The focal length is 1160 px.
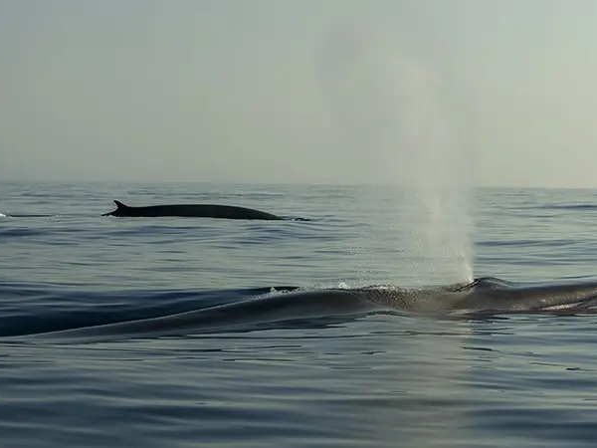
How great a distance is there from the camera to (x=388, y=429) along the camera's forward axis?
589cm

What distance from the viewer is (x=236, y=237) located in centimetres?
2412

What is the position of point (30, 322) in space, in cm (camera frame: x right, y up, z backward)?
(-256, -94, -1120)

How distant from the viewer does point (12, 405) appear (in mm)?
6334

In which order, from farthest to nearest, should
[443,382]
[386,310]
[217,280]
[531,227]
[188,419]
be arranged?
[531,227] → [217,280] → [386,310] → [443,382] → [188,419]

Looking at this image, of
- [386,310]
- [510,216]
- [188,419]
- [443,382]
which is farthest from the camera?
[510,216]

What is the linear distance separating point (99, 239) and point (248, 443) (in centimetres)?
1844

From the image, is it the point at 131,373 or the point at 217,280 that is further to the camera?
the point at 217,280

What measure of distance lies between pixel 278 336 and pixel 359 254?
1100 cm

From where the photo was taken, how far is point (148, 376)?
7294 millimetres

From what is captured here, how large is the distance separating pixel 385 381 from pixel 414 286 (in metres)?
5.35

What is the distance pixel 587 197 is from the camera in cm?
7515

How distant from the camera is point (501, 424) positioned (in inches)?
241

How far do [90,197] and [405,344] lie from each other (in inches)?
2176

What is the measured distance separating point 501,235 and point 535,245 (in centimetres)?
386

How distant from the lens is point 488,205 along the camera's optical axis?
52953 millimetres

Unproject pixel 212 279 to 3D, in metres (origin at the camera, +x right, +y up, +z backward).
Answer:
(-1.15, -0.74, -15.63)

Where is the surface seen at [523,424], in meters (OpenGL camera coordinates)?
(1.19, -1.06, -6.12)

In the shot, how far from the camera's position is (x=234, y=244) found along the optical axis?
877 inches

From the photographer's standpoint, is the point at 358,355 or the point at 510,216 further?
the point at 510,216

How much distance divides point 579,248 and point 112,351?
15.5m

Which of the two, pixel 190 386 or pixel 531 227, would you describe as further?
pixel 531 227

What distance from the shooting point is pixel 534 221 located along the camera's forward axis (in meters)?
34.2
